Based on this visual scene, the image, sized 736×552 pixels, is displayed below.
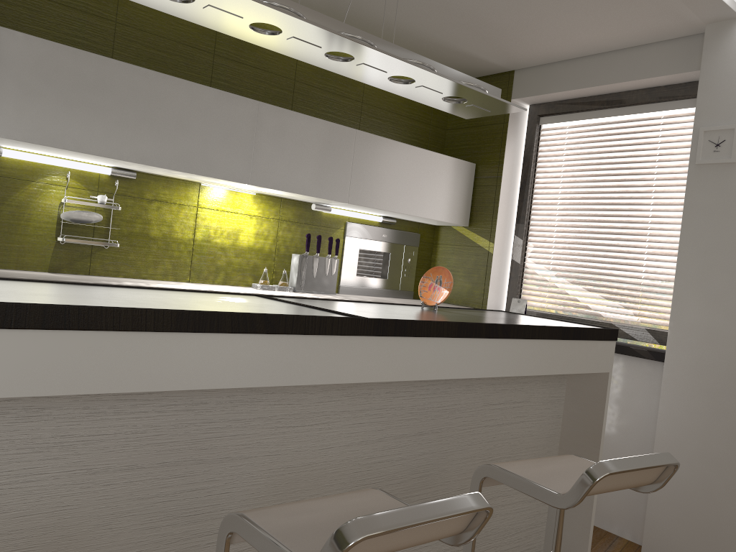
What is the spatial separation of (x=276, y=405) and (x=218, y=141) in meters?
1.65

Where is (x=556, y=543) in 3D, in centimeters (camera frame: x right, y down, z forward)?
(57, 81, 192)

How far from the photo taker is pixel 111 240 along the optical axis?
3.07 meters

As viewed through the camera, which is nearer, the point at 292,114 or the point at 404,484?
the point at 404,484

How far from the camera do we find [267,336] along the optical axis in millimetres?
1689

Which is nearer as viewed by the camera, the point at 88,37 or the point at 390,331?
the point at 390,331

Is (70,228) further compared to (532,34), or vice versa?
(532,34)

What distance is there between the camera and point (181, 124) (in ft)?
9.89

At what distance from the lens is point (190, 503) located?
1.81 m

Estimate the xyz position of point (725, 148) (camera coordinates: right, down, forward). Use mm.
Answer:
(1701, -607, 3032)

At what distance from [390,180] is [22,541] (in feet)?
9.23

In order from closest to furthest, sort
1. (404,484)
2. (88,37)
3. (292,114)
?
(404,484) → (88,37) → (292,114)

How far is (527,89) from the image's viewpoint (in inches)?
161

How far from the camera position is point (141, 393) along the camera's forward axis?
5.55ft

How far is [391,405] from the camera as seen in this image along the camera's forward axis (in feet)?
7.49

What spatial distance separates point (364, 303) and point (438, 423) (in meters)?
0.58

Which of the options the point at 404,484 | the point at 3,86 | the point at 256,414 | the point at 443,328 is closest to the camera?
the point at 256,414

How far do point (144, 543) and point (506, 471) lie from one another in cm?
103

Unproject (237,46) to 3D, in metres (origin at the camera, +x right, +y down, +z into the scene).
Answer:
(-0.72, -1.27, 3.52)

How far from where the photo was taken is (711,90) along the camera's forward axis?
312cm

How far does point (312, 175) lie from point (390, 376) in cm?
179

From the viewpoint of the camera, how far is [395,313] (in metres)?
2.32

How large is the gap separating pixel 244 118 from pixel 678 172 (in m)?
2.36
